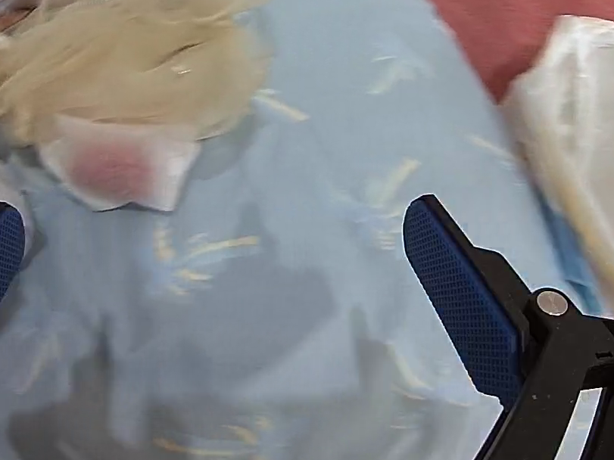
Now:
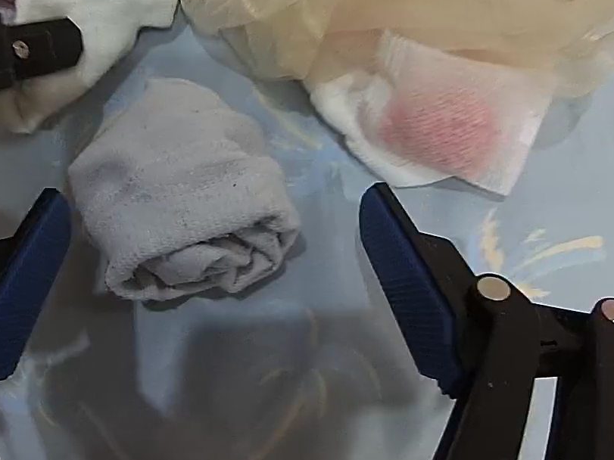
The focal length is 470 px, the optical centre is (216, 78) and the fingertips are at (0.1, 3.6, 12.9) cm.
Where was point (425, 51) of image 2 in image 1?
[79, 122]
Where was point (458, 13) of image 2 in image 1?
[101, 96]
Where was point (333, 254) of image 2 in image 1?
[58, 255]
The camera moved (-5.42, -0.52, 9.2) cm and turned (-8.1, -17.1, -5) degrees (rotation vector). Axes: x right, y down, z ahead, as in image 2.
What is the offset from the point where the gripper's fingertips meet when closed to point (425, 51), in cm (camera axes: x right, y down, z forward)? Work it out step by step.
Same point in image 1: (79, 122)
Lens distortion: too large to triangulate
Depth by eye ≈ 11.9 cm
Right of the camera ≈ 5.7 cm
Down from the camera ≈ -0.7 cm
Offset = (right, down, depth) - fingertips = (5.7, -0.7, 11.9) - (0.1, 3.6, 12.9) = (5.6, -4.3, -1.0) cm
Would closing now pinch that exact spot? no
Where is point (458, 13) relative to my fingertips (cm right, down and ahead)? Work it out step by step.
Same point in image 1: (101, 96)
Lens distortion: too large to triangulate
Depth by eye ≈ 11.6 cm
Right of the camera ≈ 6.6 cm
Down from the camera ≈ -1.8 cm
Offset = (right, down, depth) - fingertips = (6.6, -1.8, 11.6) - (0.1, 3.6, 12.9) = (6.5, -5.4, -1.3) cm
Would closing now pinch that exact spot? no
